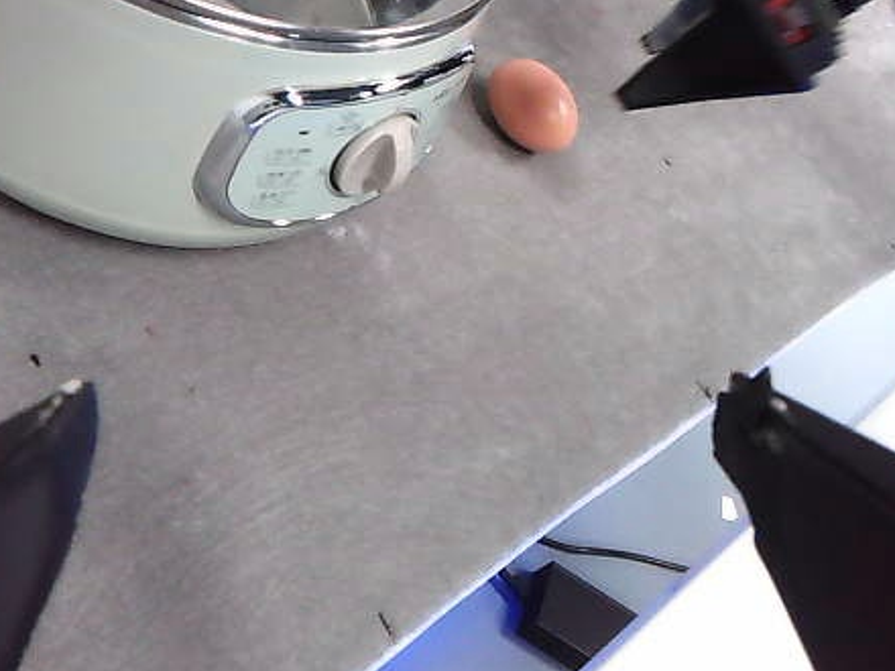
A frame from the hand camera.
Tell me if the egg at pixel x=533, y=104 would slide into a 0.8 inches opening without touching the sides.
nope
What's farther from the viewpoint: the pot at pixel x=135, y=123 or the egg at pixel x=533, y=104? Reply in plain English.
The egg is the more distant one.
I'm wondering how far the pot at pixel x=135, y=123 is from the egg at pixel x=533, y=104. Give it in inches. Reply in plain English.
The distance is about 10.3 inches.
